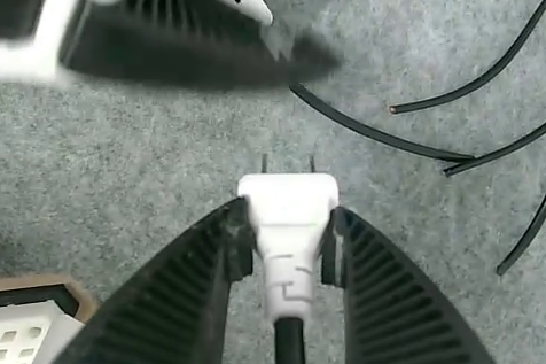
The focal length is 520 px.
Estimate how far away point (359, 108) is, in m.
0.26
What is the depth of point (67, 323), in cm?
23.1
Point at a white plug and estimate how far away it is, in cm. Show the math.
Position in the image: (290, 206)
Opposite edges: (287, 175), (287, 317)
Size in pixels = 317 - 175 = 142 px
Actual size ~ 3.6 cm
Distance = focal length * actual size / size in pixels = 520 * 3.6 / 142 = 13.2 cm
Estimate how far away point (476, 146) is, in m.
0.28
